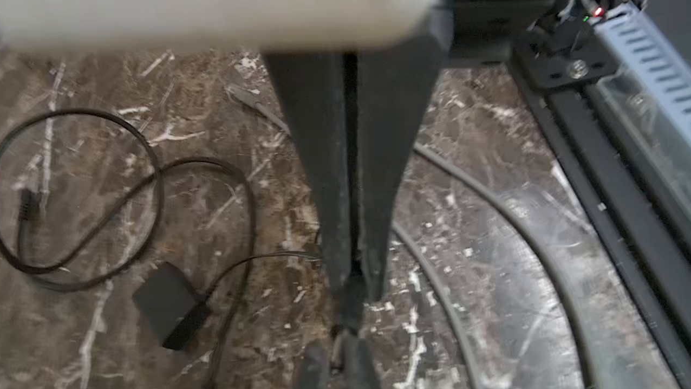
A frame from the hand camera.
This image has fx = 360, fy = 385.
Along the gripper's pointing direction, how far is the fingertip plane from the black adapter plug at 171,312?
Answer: Approximately 13.2 centimeters.
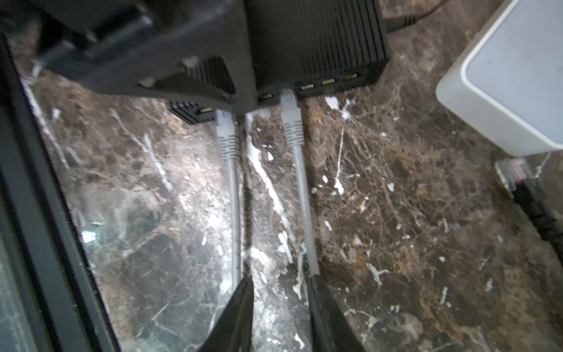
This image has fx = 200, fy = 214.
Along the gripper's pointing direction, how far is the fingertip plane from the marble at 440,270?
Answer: Approximately 2.3 centimeters.
